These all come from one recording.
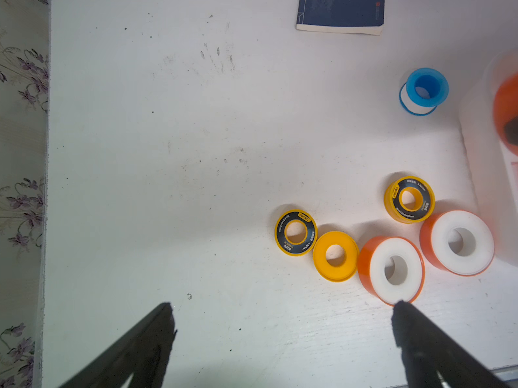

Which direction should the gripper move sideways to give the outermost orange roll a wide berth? Left.
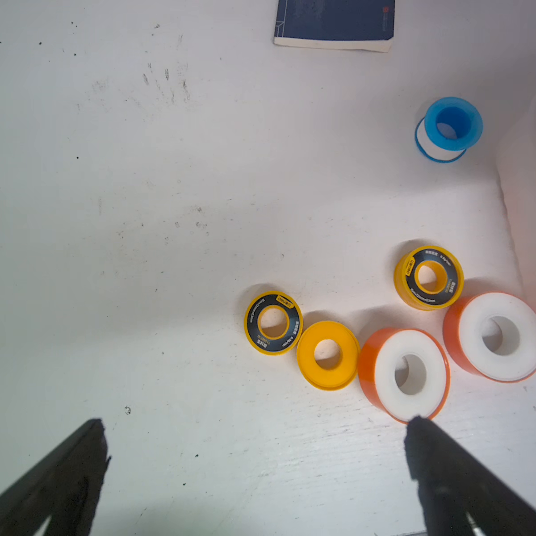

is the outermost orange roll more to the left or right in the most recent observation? Right.
